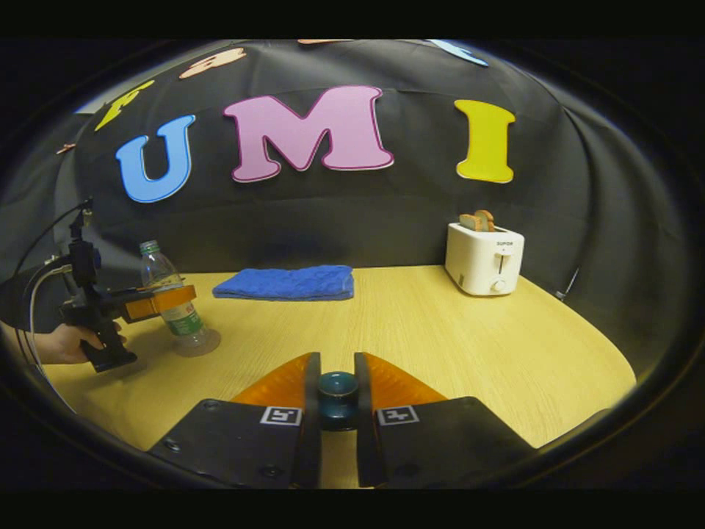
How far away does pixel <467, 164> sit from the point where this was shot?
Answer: roughly 481 mm
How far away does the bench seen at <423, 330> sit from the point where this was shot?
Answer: roughly 368 mm
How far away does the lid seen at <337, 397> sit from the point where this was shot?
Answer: roughly 92 mm
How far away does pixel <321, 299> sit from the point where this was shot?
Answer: roughly 497 mm
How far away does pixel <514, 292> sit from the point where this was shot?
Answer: roughly 469 mm
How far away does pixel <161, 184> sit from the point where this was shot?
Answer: roughly 455 mm
